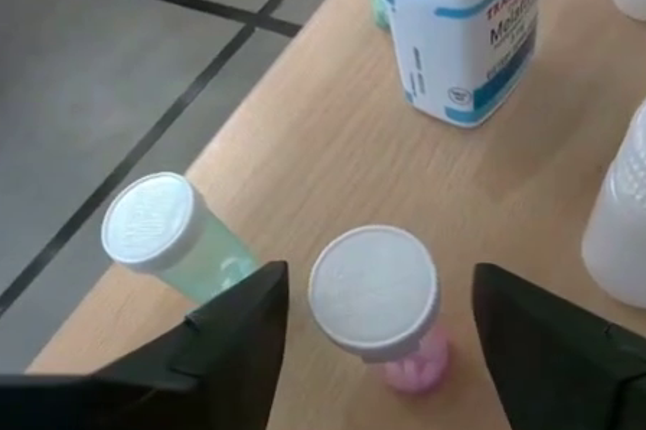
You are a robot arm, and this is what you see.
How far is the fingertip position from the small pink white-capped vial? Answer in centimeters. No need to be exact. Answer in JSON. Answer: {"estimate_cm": 2}
